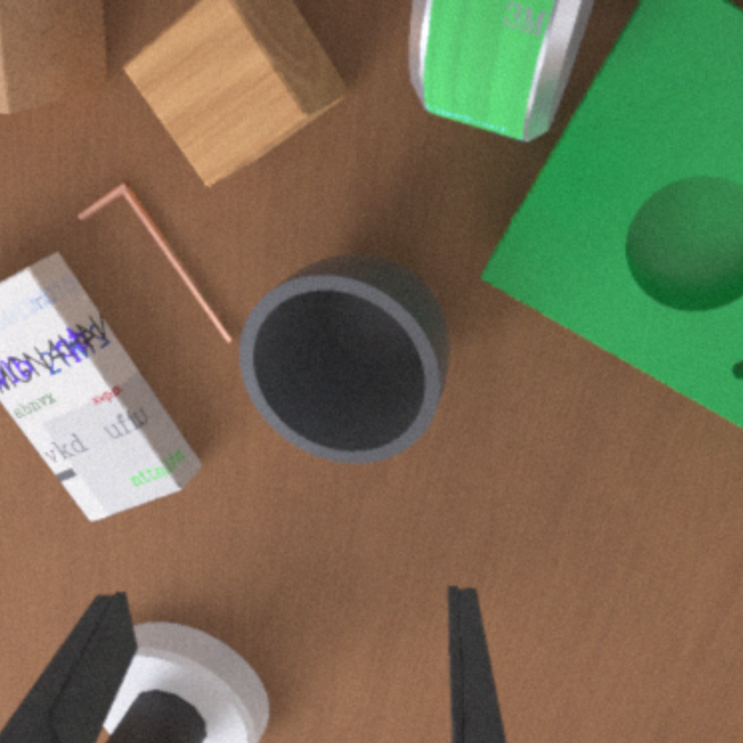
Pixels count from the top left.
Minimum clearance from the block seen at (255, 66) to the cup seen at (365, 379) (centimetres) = 3.6
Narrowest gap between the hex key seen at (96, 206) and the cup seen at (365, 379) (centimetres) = 3.3
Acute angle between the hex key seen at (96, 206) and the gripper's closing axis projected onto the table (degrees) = 60
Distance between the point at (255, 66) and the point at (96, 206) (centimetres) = 10.9
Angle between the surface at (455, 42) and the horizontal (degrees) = 26
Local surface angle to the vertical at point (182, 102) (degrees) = 90
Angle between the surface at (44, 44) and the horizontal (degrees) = 90
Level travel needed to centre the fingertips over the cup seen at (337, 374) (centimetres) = 2.8
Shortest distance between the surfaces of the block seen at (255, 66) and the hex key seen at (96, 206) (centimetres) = 5.0
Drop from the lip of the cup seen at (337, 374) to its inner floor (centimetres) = 4.5
